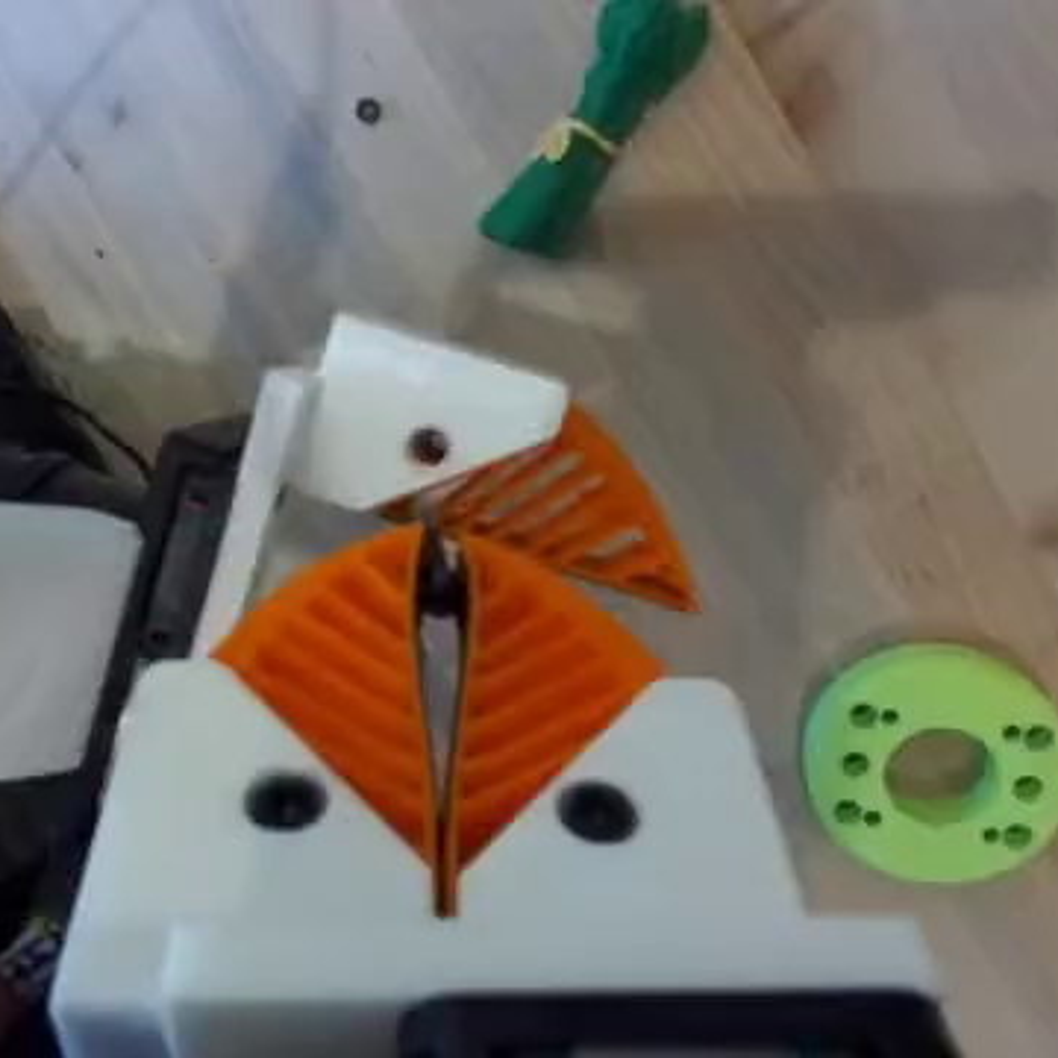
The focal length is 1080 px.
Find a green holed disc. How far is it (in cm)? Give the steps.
Location: (930, 689)
Endpoints: (940, 645), (940, 883)
Apparent size = 883 - 645 = 238 px
Real size ≈ 8.9 cm
Distance from the camera = focal length · real size / apparent size = 1080 · 8.9 / 238 = 40.4 cm
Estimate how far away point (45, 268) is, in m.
0.434
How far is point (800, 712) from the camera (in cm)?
40.6
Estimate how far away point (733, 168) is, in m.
0.368
